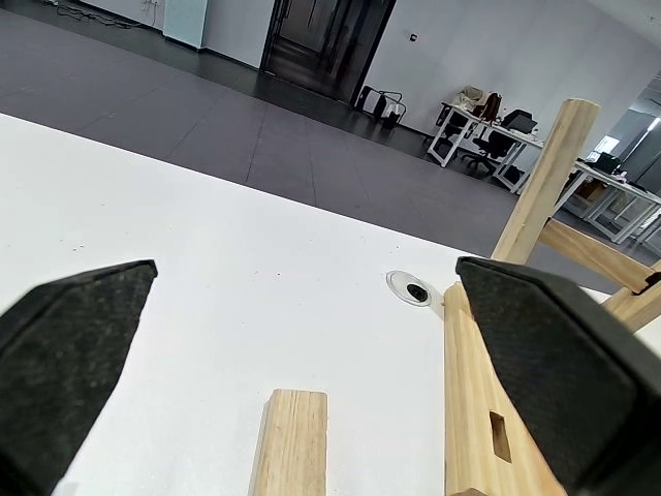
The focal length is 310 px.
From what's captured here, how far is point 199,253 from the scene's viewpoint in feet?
1.00

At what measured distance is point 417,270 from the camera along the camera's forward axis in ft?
1.42

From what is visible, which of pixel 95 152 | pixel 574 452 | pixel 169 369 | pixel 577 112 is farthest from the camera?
pixel 95 152

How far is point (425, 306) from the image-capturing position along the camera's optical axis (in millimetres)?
371

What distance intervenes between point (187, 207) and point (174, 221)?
0.115 feet

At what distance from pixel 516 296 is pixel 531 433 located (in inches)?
1.15

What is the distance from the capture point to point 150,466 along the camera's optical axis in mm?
162

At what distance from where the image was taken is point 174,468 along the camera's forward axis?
0.542 feet

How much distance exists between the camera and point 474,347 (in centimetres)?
30.9

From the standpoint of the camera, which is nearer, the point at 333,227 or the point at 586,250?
the point at 586,250

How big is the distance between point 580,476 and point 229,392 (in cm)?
19.7

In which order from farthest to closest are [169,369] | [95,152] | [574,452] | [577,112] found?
[95,152]
[577,112]
[169,369]
[574,452]

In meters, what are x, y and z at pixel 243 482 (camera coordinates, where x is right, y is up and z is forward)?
(-0.048, -0.120, 0.171)

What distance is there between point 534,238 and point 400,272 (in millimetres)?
155

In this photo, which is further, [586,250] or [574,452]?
[586,250]

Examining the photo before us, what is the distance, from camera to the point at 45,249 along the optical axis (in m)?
0.24

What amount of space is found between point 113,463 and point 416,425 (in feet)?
0.64

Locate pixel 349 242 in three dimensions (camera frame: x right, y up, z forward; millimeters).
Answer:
(26, 28, 429)

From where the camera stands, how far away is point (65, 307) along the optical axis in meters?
0.06

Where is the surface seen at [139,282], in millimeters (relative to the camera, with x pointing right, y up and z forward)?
(-54, -6, 88)

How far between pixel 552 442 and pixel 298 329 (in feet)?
0.74

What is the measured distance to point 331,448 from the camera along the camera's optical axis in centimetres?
20.3

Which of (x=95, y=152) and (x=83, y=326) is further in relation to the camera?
(x=95, y=152)
